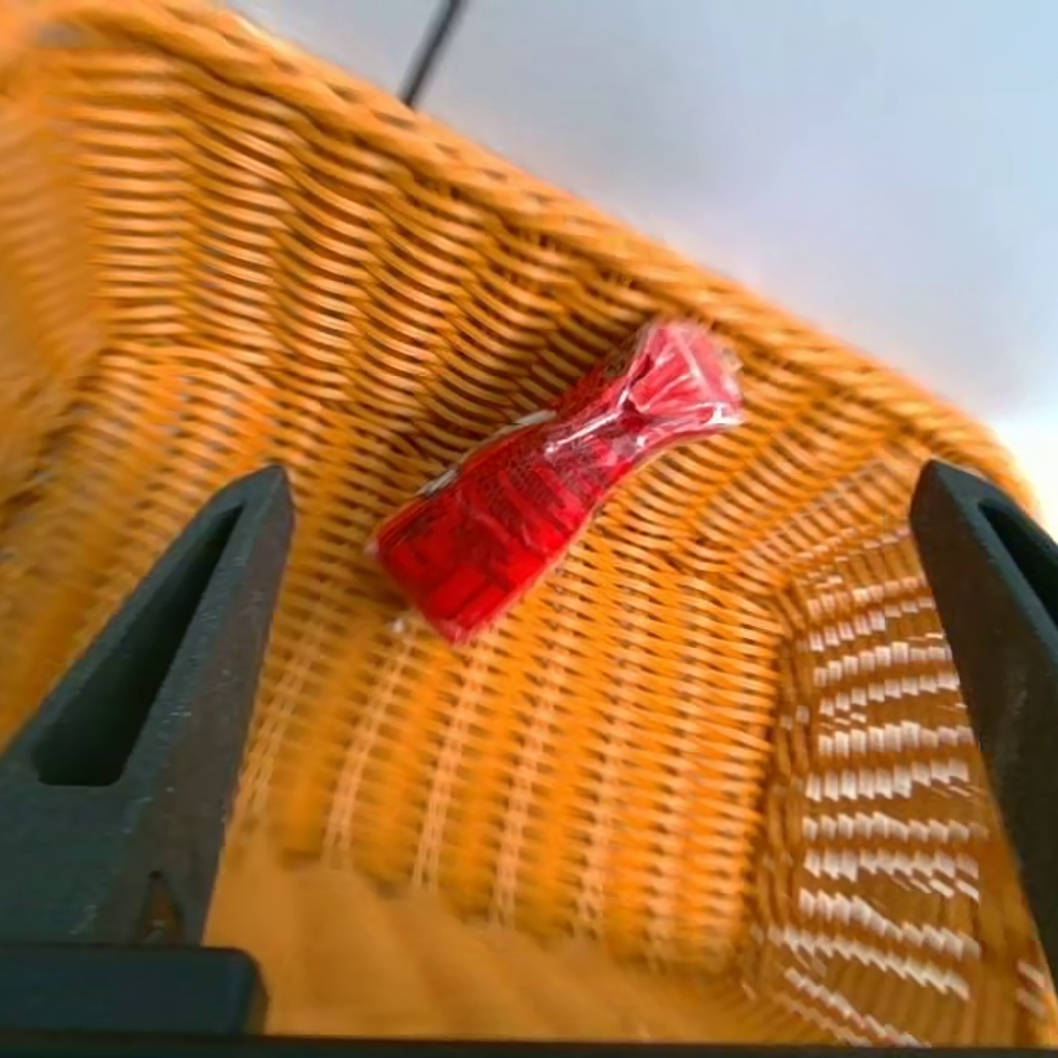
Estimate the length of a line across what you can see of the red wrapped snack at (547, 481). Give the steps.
True size ≈ 9.3 cm
Endpoints: (407, 595), (723, 341)
Apparent size = √((723 − 407)² + (595 − 341)²) = 405 px
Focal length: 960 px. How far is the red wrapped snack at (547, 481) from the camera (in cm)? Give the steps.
Depth = focal length × true size ÷ apparent size = 960 × 9.3 ÷ 405 = 22.0 cm
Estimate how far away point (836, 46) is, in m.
0.190
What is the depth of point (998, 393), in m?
0.271
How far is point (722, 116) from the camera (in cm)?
20.9
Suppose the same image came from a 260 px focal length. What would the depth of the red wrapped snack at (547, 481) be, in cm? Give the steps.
Depth = focal length × true size ÷ apparent size = 260 × 9.3 ÷ 405 = 6.0 cm
